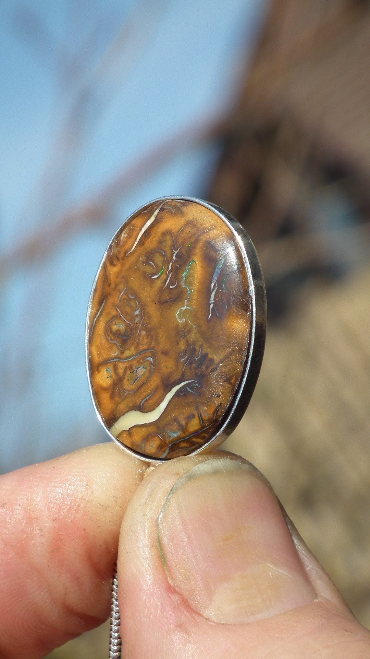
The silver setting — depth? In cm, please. 7.5 cm
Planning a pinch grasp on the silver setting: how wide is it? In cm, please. 1.8 cm
